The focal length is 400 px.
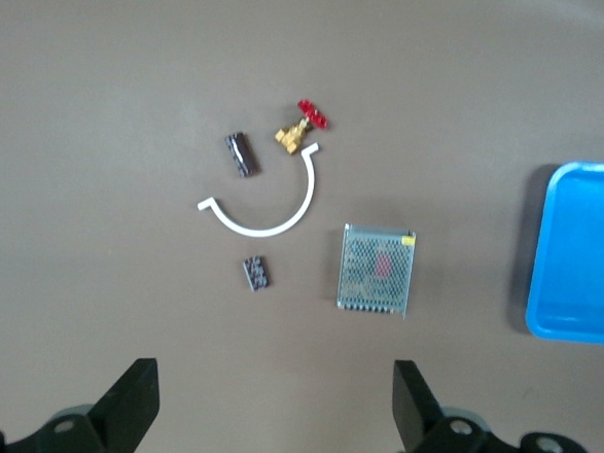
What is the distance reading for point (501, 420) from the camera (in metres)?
0.64

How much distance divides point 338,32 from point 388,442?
649 millimetres

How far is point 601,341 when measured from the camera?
589 millimetres

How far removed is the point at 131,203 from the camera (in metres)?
0.61

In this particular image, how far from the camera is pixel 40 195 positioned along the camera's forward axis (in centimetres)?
61.7

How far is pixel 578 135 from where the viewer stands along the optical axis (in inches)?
22.92

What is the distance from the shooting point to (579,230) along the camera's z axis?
59.9 centimetres

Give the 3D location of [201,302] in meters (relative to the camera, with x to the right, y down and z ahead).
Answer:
(-0.161, 0.121, 0.634)

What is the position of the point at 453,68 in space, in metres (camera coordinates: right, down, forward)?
(0.218, -0.228, 0.575)

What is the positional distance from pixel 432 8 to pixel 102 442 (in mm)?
635

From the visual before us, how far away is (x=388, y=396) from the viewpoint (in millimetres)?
645

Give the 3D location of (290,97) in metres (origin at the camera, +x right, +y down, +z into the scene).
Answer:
(-0.017, -0.190, 0.587)

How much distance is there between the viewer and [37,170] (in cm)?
61.2

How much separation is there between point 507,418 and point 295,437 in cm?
34.9

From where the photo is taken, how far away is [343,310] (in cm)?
62.8

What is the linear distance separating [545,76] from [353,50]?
0.28m

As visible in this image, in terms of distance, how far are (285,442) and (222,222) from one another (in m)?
0.38

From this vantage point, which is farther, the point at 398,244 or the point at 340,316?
the point at 340,316

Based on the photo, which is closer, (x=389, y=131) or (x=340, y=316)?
(x=389, y=131)

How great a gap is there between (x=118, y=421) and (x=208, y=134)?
52.5 centimetres
